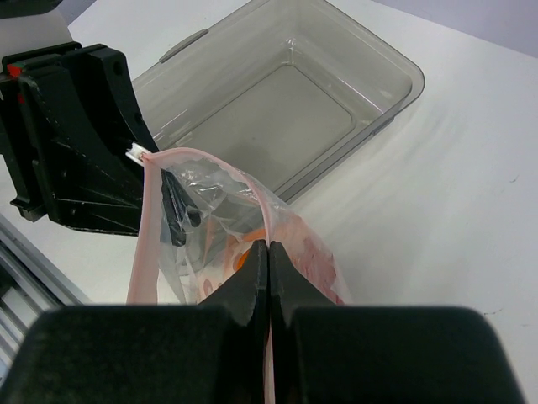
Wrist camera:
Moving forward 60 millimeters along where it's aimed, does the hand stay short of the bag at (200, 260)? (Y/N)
N
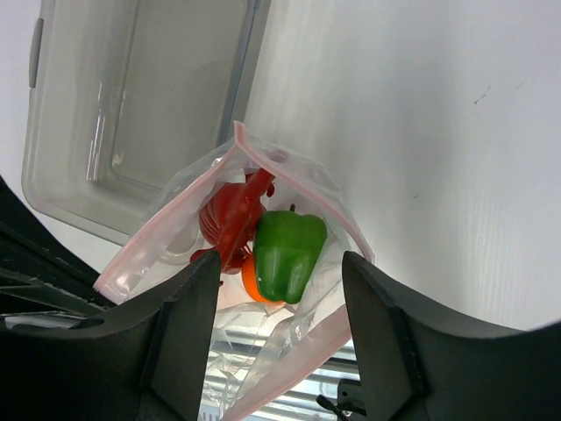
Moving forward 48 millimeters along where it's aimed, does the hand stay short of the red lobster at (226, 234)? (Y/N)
N
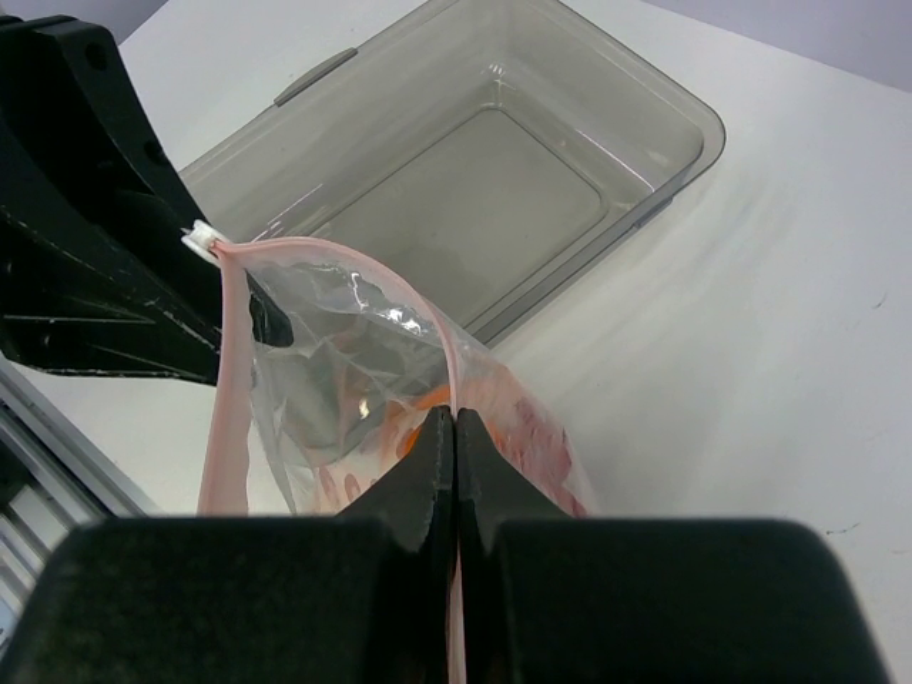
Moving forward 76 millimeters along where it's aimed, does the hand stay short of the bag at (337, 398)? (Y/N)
N
